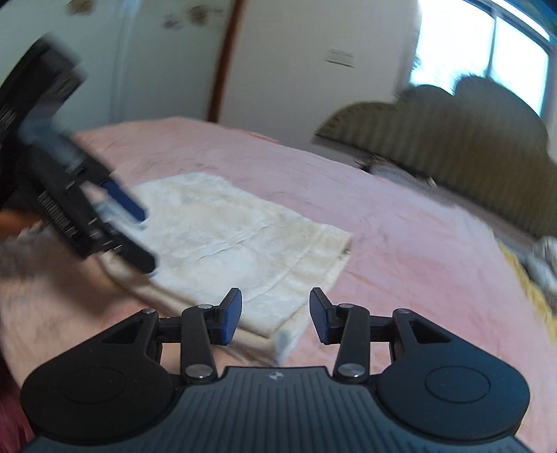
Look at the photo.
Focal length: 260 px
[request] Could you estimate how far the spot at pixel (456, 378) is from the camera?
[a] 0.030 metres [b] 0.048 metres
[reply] [b]
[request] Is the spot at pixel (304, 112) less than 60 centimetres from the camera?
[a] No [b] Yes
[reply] [a]
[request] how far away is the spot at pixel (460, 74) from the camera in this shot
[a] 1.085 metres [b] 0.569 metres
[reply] [a]
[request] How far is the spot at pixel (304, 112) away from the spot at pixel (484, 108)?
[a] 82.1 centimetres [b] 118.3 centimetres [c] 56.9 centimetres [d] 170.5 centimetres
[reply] [b]
